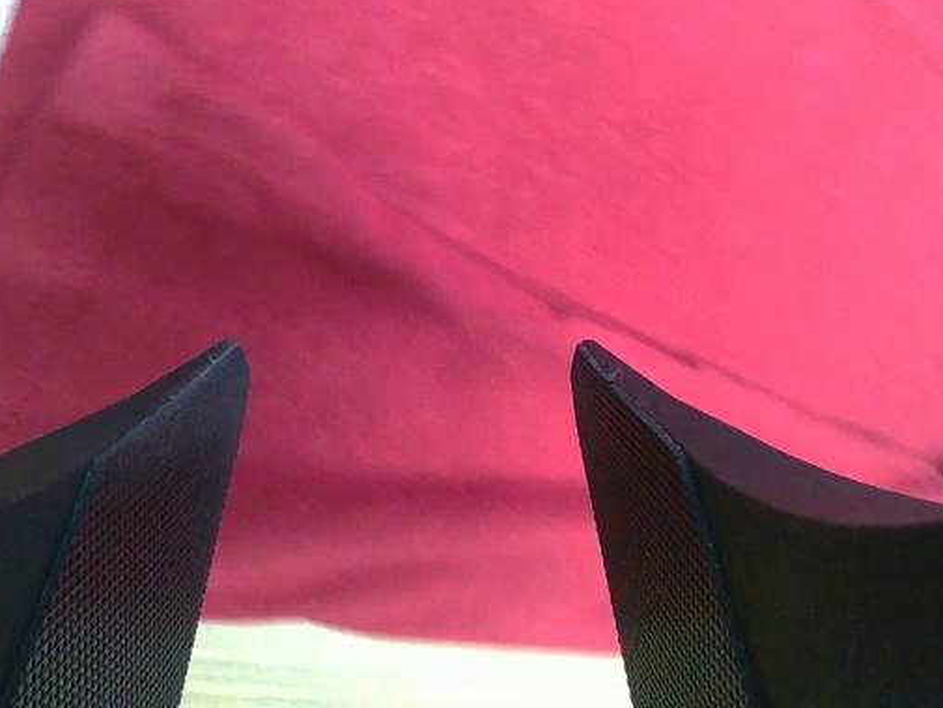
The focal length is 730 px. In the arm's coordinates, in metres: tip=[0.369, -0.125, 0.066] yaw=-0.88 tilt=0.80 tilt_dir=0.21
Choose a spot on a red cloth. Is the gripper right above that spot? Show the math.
Red cloth: at (417, 101)
Spot straight below the gripper: (335, 311)
Error right in the image ≈ 0.024 m
Error up in the image ≈ 0.053 m
Image right, in the arm's axes = (cos(yaw), sin(yaw)) = (cos(-0.88), sin(-0.88)) = (0.637, -0.771)
Image up, in the arm's axes = (-sin(yaw), cos(yaw)) = (0.771, 0.637)
Move = error right × image right + error up × image up = 0.024 × (0.637, -0.771) + 0.053 × (0.771, 0.637) = (0.056, 0.015) m
Goal = tip + move = (0.369, -0.125) + (0.056, 0.015) = (0.425, -0.110) m
Distance to move = √(0.056² + 0.015²) = 0.058 m
Lined up (within 0.02 m)? 0.058 ≥ 0.02, so no
